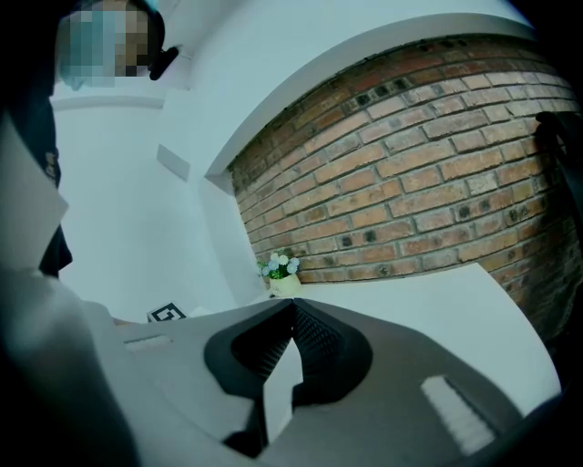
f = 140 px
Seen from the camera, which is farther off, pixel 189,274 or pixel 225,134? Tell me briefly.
Of the two, pixel 189,274 and pixel 225,134, the farther is pixel 189,274.
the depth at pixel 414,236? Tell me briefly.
The depth of pixel 414,236 is 317mm.
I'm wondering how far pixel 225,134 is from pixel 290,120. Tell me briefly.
The Euclidean distance from pixel 290,120 to pixel 225,134 measures 266mm.
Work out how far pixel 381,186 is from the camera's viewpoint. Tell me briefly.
The estimated depth of pixel 381,186 from the camera is 347mm.
